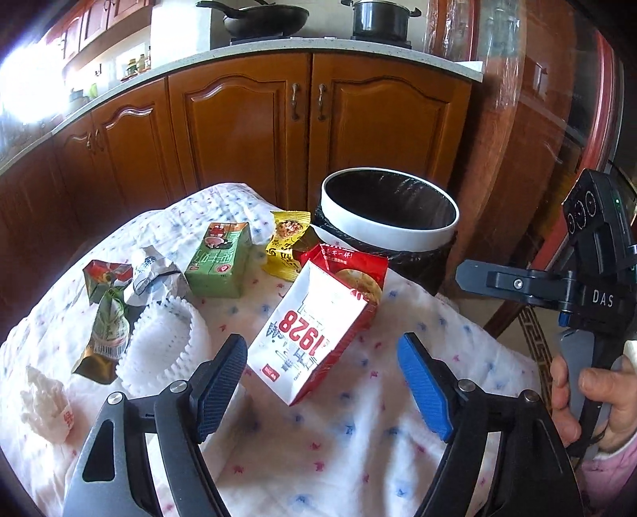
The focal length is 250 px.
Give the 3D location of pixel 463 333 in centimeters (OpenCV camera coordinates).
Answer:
(13.7, 6.0, 20.9)

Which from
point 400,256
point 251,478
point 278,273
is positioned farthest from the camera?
point 400,256

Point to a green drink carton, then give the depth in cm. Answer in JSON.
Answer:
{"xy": [221, 259], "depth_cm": 23.2}

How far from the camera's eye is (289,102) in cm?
57.1

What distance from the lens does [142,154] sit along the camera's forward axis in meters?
0.672

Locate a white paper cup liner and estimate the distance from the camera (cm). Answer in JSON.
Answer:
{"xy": [159, 342], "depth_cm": 14.6}

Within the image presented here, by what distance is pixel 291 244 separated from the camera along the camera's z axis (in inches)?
9.03

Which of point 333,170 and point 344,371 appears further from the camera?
point 333,170

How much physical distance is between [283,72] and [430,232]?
58.9cm

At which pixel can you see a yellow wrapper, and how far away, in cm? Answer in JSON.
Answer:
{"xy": [287, 243], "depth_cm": 23.2}

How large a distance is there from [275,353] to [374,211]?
1.194 feet

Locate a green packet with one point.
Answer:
[108, 318]

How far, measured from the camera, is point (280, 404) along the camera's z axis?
16.6cm

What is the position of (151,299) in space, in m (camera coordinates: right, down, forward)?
(-0.143, 0.023, 0.174)

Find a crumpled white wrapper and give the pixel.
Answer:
[48,402]

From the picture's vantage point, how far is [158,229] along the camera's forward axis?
31.4 centimetres

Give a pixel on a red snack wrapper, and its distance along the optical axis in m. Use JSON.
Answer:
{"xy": [350, 267], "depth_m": 0.180}

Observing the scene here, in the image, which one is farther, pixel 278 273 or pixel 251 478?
pixel 278 273

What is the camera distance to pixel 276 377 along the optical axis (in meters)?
0.151

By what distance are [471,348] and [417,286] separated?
88 millimetres

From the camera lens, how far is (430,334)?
208mm

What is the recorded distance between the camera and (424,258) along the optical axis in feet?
0.947

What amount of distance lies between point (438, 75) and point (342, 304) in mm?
707
